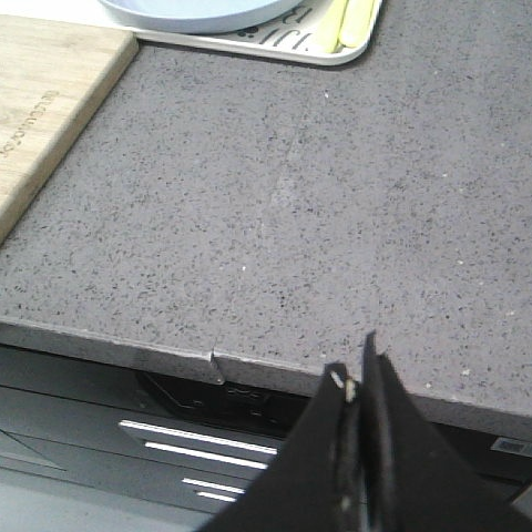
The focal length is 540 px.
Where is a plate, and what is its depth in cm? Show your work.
Position in the image: (173, 17)
Endpoints: (114, 17), (275, 17)
Apparent size = 275 - 114 = 161 px
True size: about 13.3 cm
Depth = focal length * true size / apparent size = 540 * 13.3 / 161 = 44.6 cm
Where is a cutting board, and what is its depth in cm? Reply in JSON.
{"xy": [58, 67], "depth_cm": 43.1}
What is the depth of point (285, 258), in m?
0.339
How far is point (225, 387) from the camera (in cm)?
34.1
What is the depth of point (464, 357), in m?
0.301
